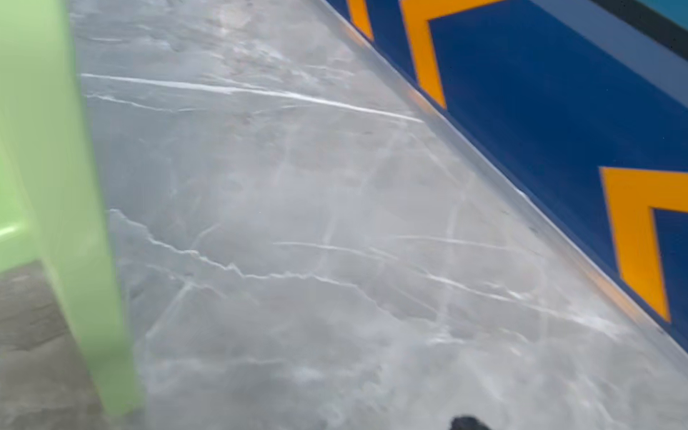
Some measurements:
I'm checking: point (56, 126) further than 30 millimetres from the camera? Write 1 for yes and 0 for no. 1
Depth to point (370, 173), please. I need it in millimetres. 269 millimetres
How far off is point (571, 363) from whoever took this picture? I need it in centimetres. 23.8 centimetres
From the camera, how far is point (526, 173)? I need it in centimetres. 33.7 centimetres
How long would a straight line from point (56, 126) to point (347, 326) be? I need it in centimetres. 17.5 centimetres
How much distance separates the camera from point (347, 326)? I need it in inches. 8.6 inches
